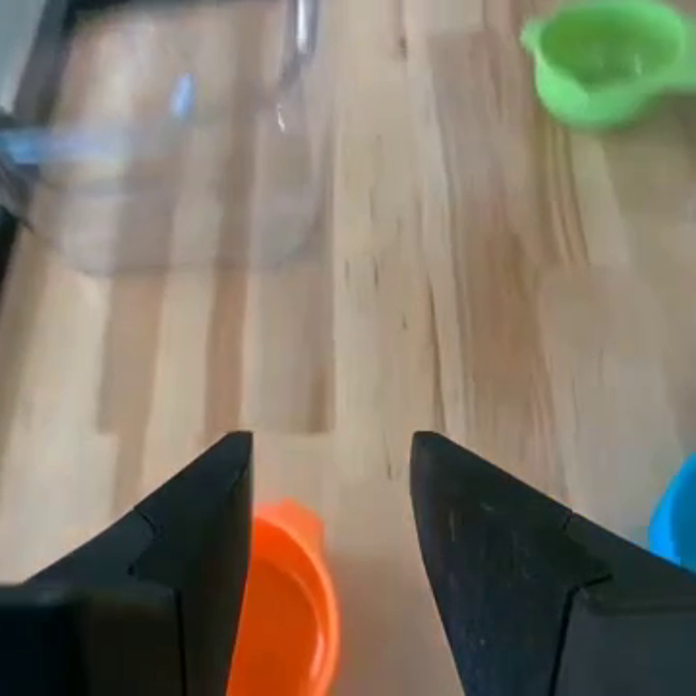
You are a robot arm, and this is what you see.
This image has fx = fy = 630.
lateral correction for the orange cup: Left by 0.9cm
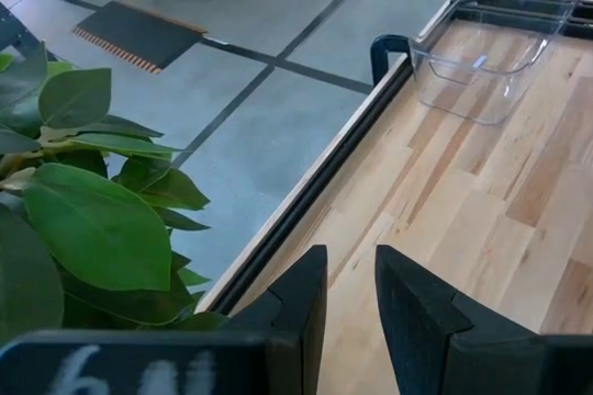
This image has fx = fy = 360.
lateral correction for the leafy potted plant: Left by 7.5cm
